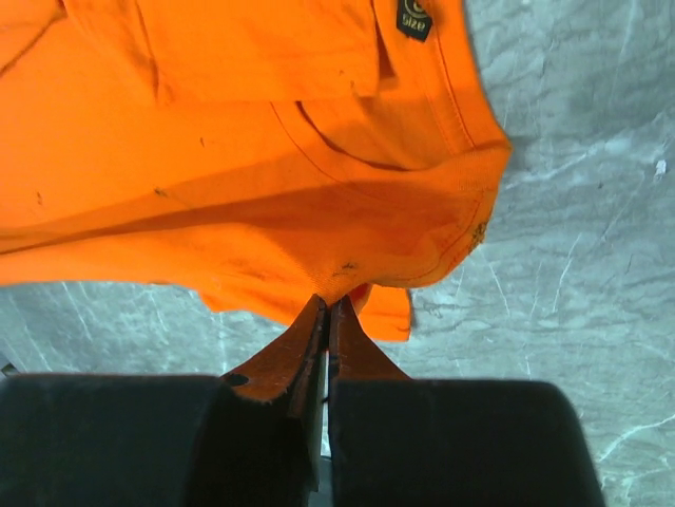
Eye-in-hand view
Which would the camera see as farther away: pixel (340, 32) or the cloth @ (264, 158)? Ranking pixel (340, 32) and the cloth @ (264, 158) by depth, the farther comes out as the cloth @ (264, 158).
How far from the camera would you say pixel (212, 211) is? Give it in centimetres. From where the picture was taken, pixel (212, 211) is about 27.2 centimetres away.
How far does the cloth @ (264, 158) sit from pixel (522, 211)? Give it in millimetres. From pixel (522, 211) to the cloth @ (264, 158) it is 142 millimetres.
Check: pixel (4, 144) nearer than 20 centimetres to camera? no
